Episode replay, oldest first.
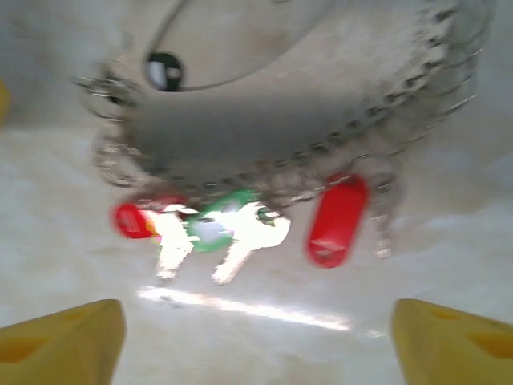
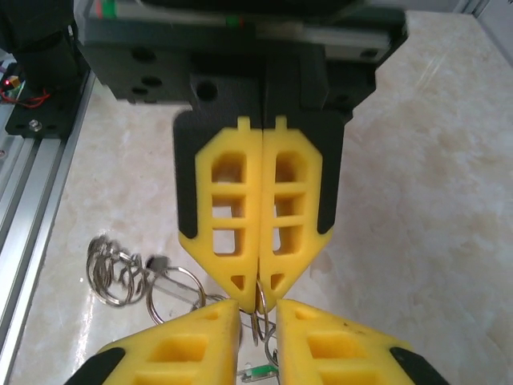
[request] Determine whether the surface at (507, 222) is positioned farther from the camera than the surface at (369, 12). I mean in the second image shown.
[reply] yes
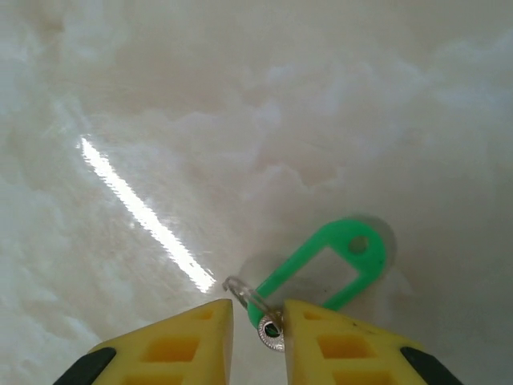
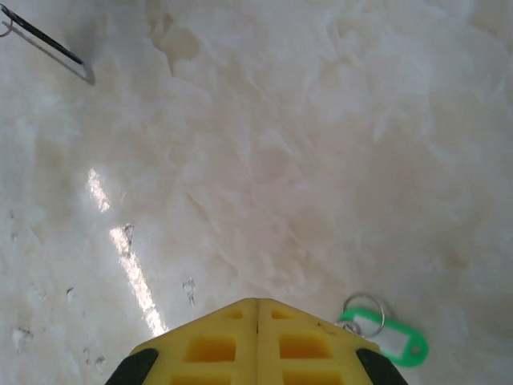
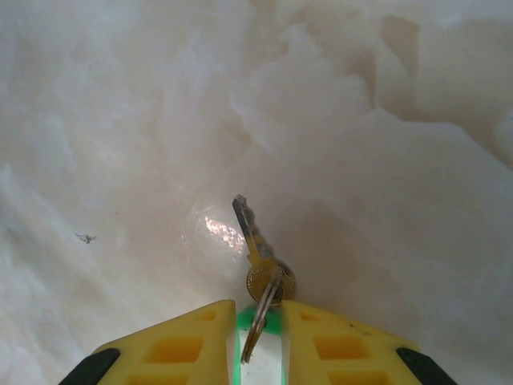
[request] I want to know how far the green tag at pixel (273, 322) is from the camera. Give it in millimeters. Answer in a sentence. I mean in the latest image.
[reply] The green tag at pixel (273, 322) appears at a camera distance of 97 mm.
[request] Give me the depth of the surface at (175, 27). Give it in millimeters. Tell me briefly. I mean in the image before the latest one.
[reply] The surface at (175, 27) is at a depth of 211 mm.
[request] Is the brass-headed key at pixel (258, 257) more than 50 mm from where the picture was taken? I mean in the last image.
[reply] yes
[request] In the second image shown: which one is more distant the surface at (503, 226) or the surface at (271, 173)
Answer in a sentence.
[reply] Looking at the surface at (503, 226) and the surface at (271, 173), the one further back is the surface at (503, 226).
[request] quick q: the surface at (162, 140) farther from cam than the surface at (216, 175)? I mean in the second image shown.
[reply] yes
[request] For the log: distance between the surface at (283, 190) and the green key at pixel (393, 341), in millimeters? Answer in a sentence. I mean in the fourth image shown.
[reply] As the crow flies, the surface at (283, 190) to the green key at pixel (393, 341) is 105 mm.
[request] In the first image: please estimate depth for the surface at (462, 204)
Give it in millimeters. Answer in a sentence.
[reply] The photo places the surface at (462, 204) at a depth of 142 mm.
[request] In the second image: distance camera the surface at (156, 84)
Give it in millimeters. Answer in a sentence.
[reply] The z-distance from the camera to the surface at (156, 84) is 104 mm.
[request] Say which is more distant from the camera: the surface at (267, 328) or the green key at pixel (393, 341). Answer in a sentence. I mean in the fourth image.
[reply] Between the green key at pixel (393, 341) and the surface at (267, 328), the one that lies farther from the camera is the green key at pixel (393, 341).
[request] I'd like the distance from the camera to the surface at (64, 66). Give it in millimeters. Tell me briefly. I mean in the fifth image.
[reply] The surface at (64, 66) is at a depth of 107 mm.
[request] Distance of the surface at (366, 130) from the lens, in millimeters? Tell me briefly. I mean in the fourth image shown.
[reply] The surface at (366, 130) is at a depth of 188 mm.
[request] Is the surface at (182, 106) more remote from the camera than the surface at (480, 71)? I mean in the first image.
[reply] yes
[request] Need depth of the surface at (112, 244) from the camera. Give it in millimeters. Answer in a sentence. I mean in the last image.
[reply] From where the picture was taken, the surface at (112, 244) is about 115 mm away.
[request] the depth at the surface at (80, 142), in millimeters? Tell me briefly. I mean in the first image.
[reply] The scene depth at the surface at (80, 142) is 183 mm.
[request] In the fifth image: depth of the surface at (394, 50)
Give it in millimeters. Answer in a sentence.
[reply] Looking through the camera, the surface at (394, 50) is about 75 mm away.
